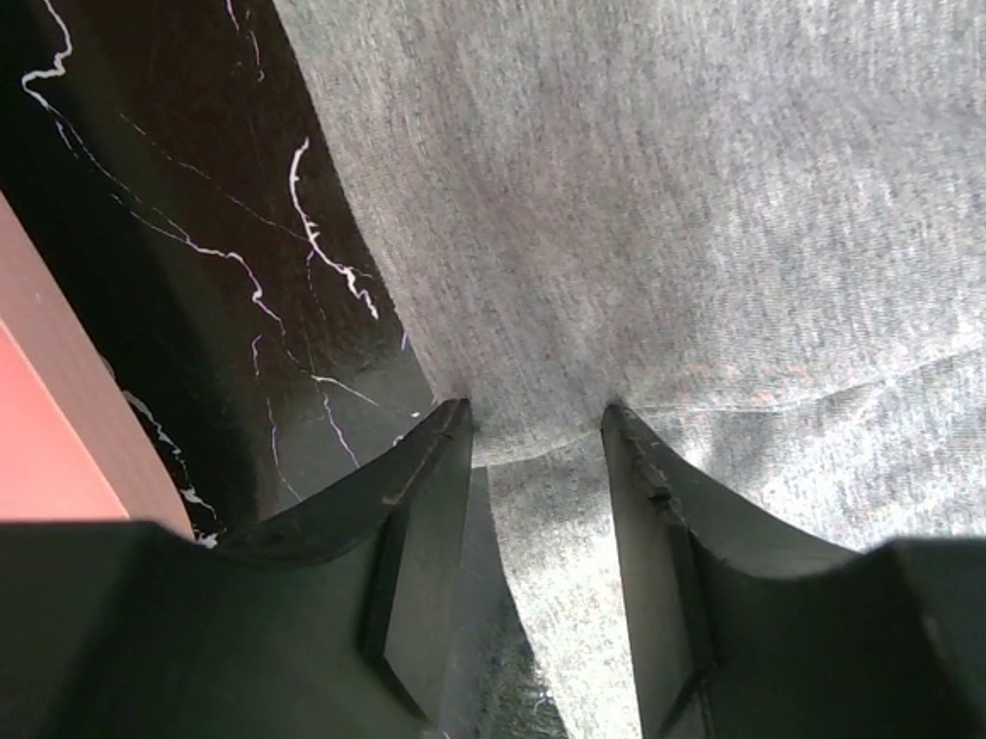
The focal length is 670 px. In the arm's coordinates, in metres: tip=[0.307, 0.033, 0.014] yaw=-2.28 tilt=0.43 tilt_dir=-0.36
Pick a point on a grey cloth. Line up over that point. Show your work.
Grey cloth: at (743, 177)
Spot straight below the gripper: (540, 417)
Gap right in the image: about 0.036 m
Gap up in the image: about 0.056 m
Image right, in the arm's axes = (cos(yaw), sin(yaw)) = (cos(-2.28), sin(-2.28)) = (-0.651, -0.759)
Image up, in the arm's axes = (-sin(yaw), cos(yaw)) = (0.759, -0.651)
Move = gap right * image right + gap up * image up = 0.036 * (-0.651, -0.759) + 0.056 * (0.759, -0.651) = (0.019, -0.064) m
New position = tip + move = (0.307, 0.033) + (0.019, -0.064) = (0.326, -0.031) m
Length of the move = sqrt(0.019^2 + (-0.064)^2) = 0.067 m
Lined up before moving (within 0.02 m)? 0.067 >= 0.02, so no
